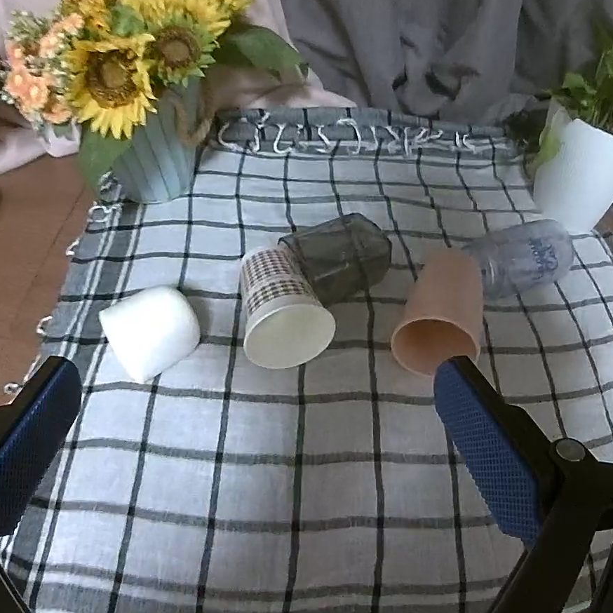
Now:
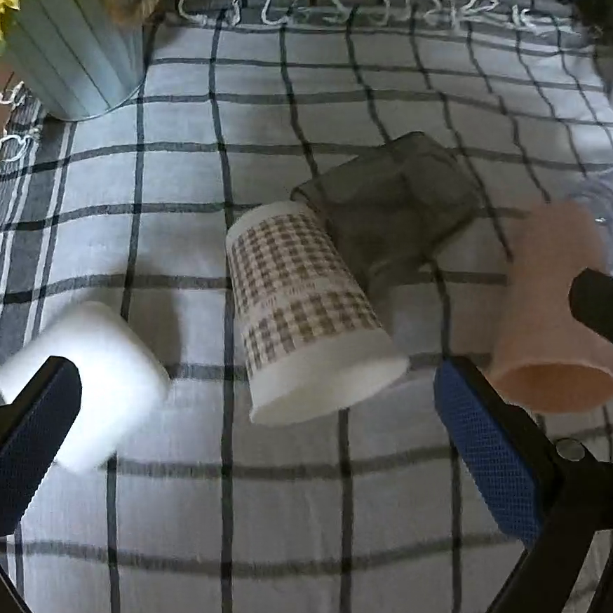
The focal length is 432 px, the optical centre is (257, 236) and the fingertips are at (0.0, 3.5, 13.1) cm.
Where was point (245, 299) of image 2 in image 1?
[247, 288]
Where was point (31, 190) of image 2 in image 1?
[115, 240]
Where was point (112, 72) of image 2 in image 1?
[176, 175]
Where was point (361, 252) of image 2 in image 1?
[321, 285]
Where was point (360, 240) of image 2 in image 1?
[321, 279]
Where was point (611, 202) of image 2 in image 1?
[492, 252]
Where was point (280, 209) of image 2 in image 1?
[270, 247]
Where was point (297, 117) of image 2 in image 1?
[290, 211]
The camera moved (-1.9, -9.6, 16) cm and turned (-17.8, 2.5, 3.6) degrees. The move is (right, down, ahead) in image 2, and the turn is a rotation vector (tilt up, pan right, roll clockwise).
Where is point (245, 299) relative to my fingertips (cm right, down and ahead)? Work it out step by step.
Match in image 1: (247, 288)
Lens distortion: small
With the camera's turn undone = (247, 288) rotated by (17.8, -2.5, -3.6) degrees = (227, 154)
Disparity in y = 154 - 299 = -145 px
Pixels from centre = 154 - 236 = -82 px
Depth = (focal length * move down - pixels from centre * move ahead) / disparity = (432 * (-9.6) - (-82) * 16) / (-145) = (-4147.2 - (-1312)) / (-145) = -2835.2 / (-145) = 19.6 cm
Right of the camera = (x - centre x) * depth / focal length = (245 - 257) * 19.6 / 432 = -0.5 cm
Down from the camera = (y - centre y) * depth / focal length = (299 - 236) * 19.6 / 432 = 2.9 cm
From the fingertips = (right, down, depth) - fingertips = (-0.5, 2.9, 19.6) - (0.0, 3.5, 13.1) = (-0.5, -0.6, 6.5) cm
Would the fingertips close on that exact spot? no
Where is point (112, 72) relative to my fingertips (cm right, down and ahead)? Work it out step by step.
Match in image 1: (176, 175)
Lens distortion: too large to triangulate
Depth by eye ≈ 29.5 cm
Right of the camera ≈ -10.9 cm
Down from the camera ≈ -12.3 cm
From the fingertips = (right, down, depth) - fingertips = (-10.9, -12.3, 29.5) - (0.0, 3.5, 13.1) = (-10.9, -15.8, 16.4) cm
Would the fingertips close on that exact spot? no
